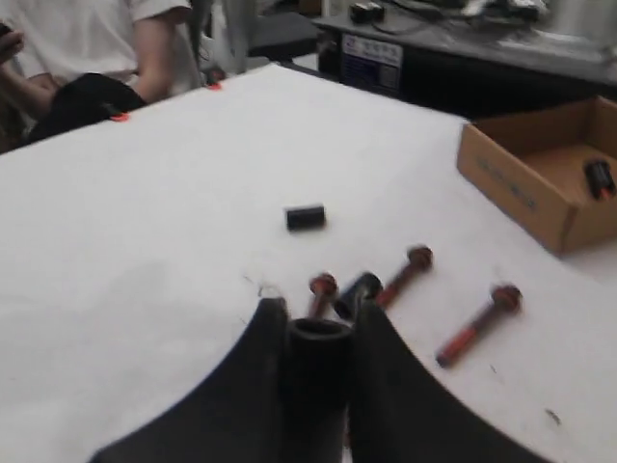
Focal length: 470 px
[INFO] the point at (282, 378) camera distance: 3.7 in
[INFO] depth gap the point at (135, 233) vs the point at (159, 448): 13.8 in
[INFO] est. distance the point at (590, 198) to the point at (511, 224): 3.2 in
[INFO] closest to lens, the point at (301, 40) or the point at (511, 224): The point at (511, 224)
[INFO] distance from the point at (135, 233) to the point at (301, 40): 71.2 in
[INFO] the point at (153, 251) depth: 15.3 in
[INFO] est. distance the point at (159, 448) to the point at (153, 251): 13.6 in
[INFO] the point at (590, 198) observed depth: 16.0 in
